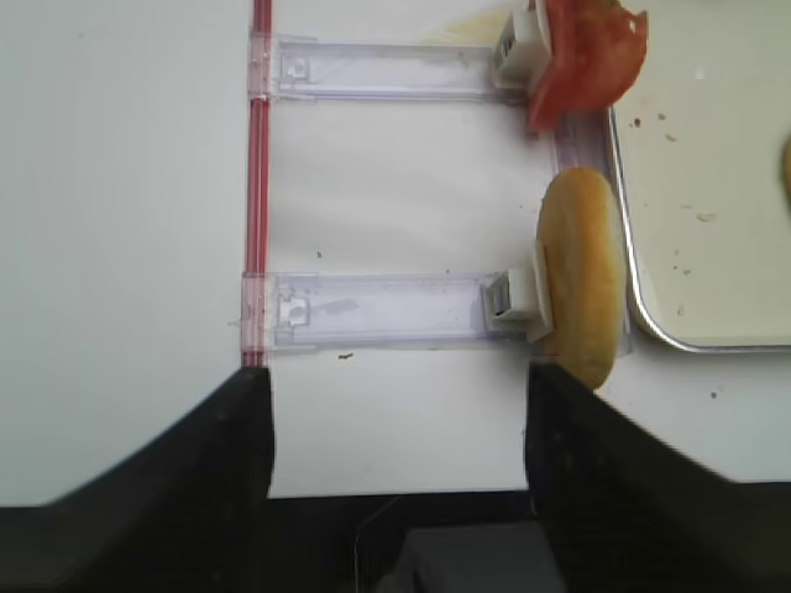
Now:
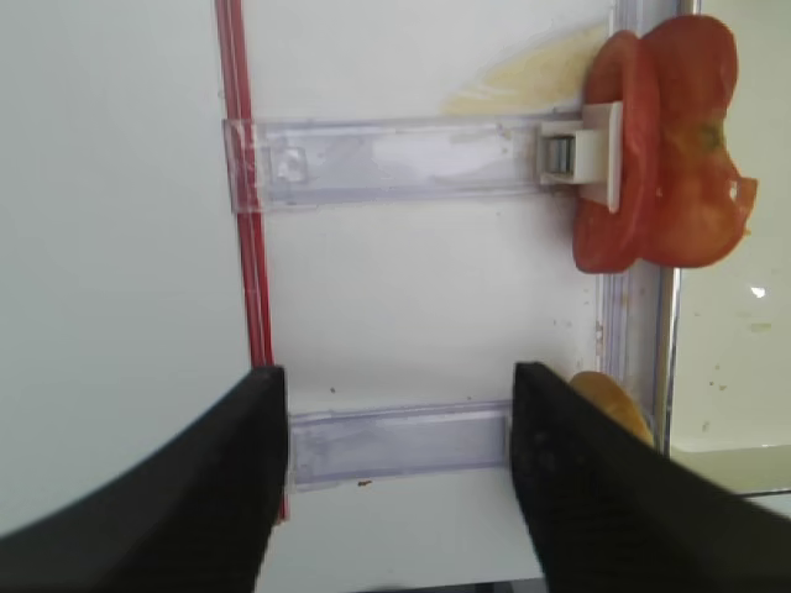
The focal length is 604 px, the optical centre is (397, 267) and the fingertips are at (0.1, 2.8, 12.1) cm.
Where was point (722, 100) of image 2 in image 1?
out of view
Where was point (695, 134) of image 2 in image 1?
[598, 3]
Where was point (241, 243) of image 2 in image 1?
[250, 124]
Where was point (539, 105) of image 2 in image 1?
[489, 43]
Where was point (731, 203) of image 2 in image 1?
[632, 33]
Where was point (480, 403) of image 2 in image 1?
[459, 276]
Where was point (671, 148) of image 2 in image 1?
[585, 24]
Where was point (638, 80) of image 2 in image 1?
out of view
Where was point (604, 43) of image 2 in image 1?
out of view
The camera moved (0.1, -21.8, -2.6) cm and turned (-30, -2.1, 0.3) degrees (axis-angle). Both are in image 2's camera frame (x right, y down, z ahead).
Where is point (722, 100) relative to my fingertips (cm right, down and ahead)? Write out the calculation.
Match in image 1: out of view, so can't triangulate
Estimated depth: about 21.1 cm
Right of the camera: about 11.2 cm
Down from the camera: about -5.8 cm
From the fingertips = (right, down, depth) - fingertips = (11.2, -5.8, 21.1) - (0.1, 2.8, 12.1) = (11.1, -8.6, 9.0) cm
If I closed now, would that point be between the fingertips? no
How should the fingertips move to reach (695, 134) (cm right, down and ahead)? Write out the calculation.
Match in image 1: (598, 3)
Lens distortion: small
With the camera's turn undone = (598, 3) rotated by (30, 2.1, -0.3) degrees = (739, -567)
Disparity in y = -567 - 134 = -701 px
Pixels from centre = -567 - 267 = -834 px
Depth = (focal length * move down - pixels from centre * move ahead) / disparity = (604 * (-21.8) - (-834) * (-2.6)) / (-701) = (-13167.2 - 2168.4) / (-701) = -15335.6 / (-701) = 21.9 cm
Right of the camera: about 10.7 cm
Down from the camera: about -4.8 cm
From the fingertips = (right, down, depth) - fingertips = (10.7, -4.8, 21.9) - (0.1, 2.8, 12.1) = (10.6, -7.6, 9.8) cm
If I closed now, would that point be between the fingertips? no
